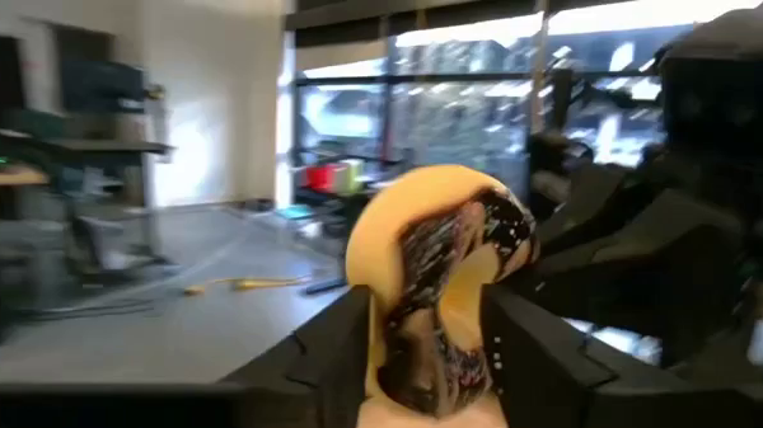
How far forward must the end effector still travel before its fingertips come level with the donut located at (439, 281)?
0.2 in.

